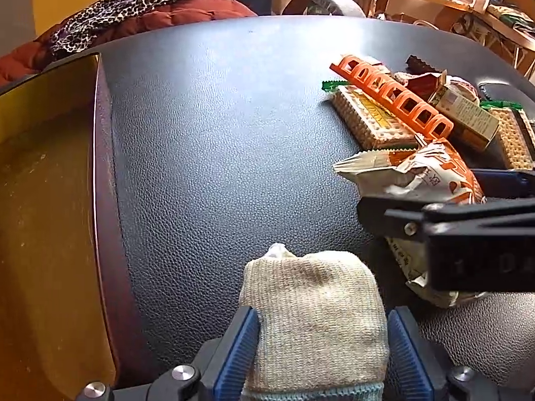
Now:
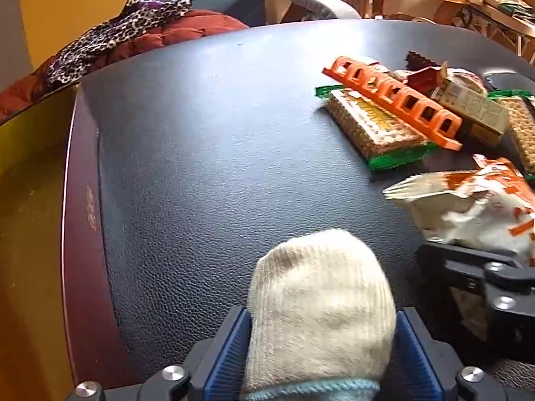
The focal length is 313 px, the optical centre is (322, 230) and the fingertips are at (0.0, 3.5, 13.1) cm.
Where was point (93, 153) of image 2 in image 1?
[108, 124]
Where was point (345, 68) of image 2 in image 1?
[351, 66]
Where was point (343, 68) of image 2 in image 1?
[349, 66]
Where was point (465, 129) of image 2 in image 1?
[456, 133]
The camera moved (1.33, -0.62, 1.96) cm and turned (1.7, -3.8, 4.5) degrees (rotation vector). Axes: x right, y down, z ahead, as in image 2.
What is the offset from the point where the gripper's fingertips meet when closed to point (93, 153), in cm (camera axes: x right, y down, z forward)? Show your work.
Match in image 1: (108, 124)
Lens distortion: too large to triangulate
Depth by eye ≈ 19.1 cm
Right of the camera ≈ -17.9 cm
Down from the camera ≈ -6.0 cm
Offset = (right, down, depth) - fingertips = (-17.9, -6.0, 19.1) - (0.0, 3.5, 13.1) = (-17.9, -9.5, 6.0) cm
Would closing now pinch that exact spot? no
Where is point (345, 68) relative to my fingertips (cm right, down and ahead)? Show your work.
Match in image 1: (351, 66)
Lens distortion: too large to triangulate
Depth by eye ≈ 25.0 cm
Right of the camera ≈ 2.1 cm
Down from the camera ≈ -14.4 cm
Offset = (right, down, depth) - fingertips = (2.1, -14.4, 25.0) - (0.0, 3.5, 13.1) = (2.1, -17.9, 11.9) cm
Would closing now pinch that exact spot? no
